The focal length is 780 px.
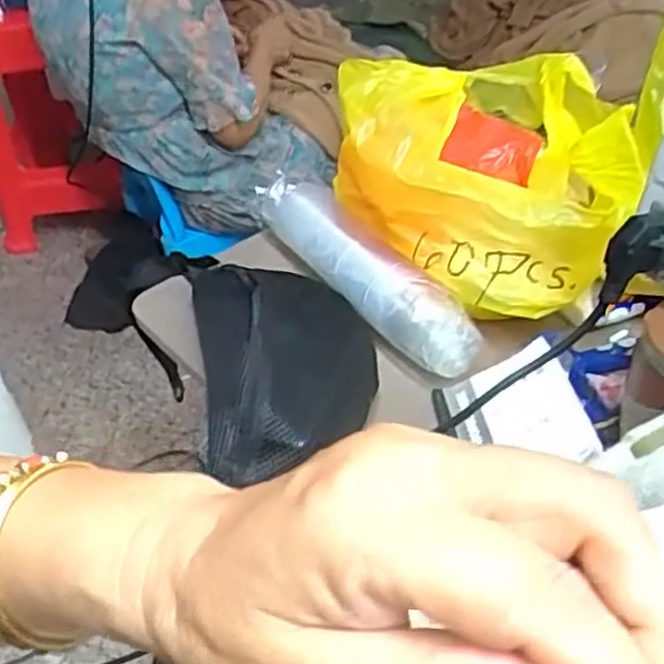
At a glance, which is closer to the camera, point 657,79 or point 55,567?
point 55,567

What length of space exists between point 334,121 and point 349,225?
0.69 metres

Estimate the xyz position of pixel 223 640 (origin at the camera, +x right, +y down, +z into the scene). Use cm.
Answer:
(-2.4, 6.9, 17.1)

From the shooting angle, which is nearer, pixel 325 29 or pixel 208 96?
pixel 208 96

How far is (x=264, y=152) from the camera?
128.2 cm

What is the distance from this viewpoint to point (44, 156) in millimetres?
2101

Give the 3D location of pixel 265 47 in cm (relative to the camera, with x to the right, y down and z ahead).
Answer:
(-11.9, -50.6, 140.4)

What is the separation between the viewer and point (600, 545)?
0.506 feet

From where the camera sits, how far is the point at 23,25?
1.49m

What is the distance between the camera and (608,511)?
15.6 cm

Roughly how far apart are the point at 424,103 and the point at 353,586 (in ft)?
1.85

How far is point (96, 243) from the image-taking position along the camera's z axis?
1818 mm

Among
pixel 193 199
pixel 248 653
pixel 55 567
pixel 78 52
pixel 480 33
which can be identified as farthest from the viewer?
pixel 480 33

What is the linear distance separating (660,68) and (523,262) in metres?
0.17

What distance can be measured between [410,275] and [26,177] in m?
1.34

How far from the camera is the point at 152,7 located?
3.578 feet

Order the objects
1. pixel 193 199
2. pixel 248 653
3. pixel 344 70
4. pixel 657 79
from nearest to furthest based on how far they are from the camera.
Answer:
pixel 248 653
pixel 657 79
pixel 344 70
pixel 193 199

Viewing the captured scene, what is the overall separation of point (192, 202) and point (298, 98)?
0.27m

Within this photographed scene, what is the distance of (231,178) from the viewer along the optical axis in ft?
4.22

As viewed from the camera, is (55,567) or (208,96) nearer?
(55,567)

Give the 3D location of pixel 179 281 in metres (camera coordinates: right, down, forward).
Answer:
(-0.156, -0.051, 0.795)

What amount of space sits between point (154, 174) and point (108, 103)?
0.13 meters

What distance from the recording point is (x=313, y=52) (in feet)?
4.58
